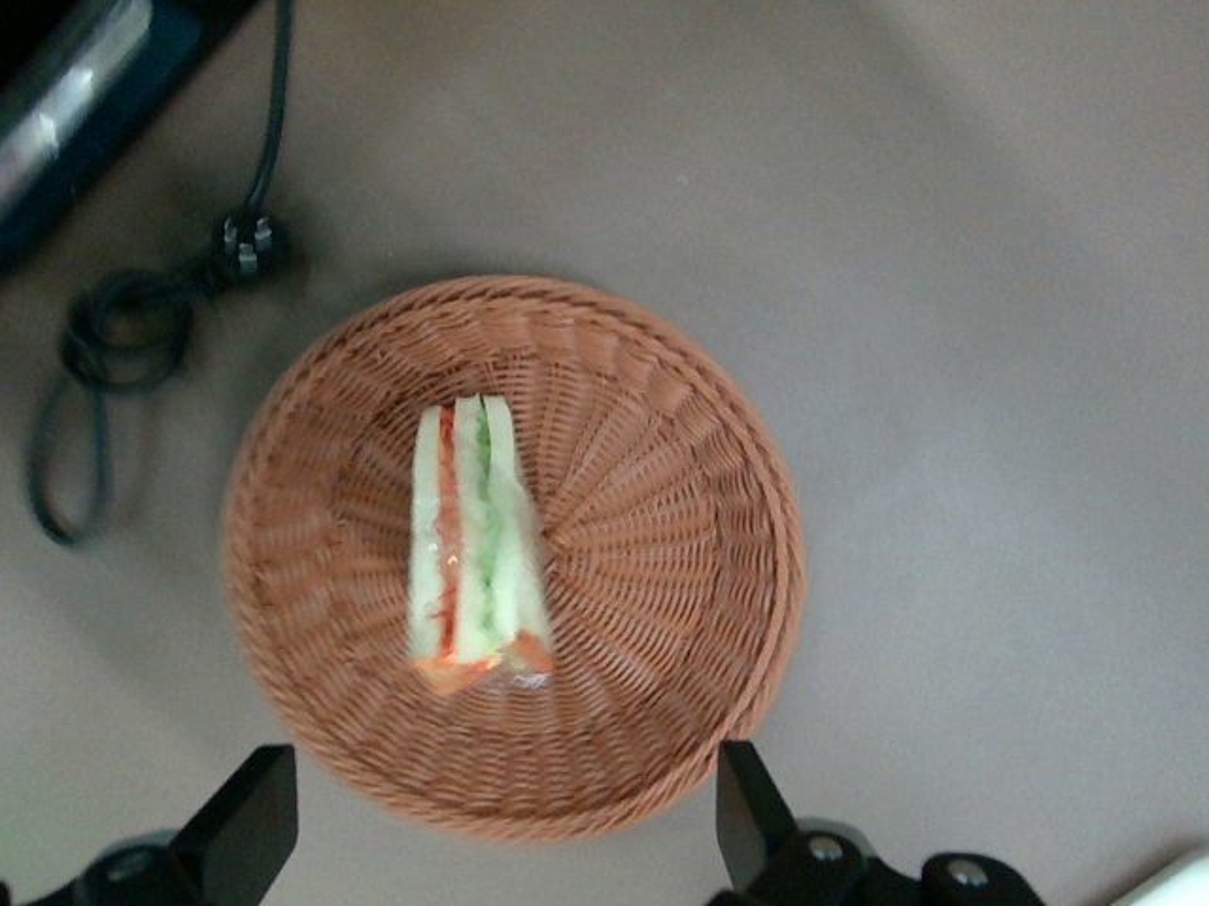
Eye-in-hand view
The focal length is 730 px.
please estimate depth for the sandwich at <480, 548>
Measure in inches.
about 13.6 inches
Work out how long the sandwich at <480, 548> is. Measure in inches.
about 5.3 inches
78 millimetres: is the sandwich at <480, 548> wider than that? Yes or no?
no
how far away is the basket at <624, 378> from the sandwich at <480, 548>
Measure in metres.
about 0.113 metres
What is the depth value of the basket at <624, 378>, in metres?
about 0.377 metres
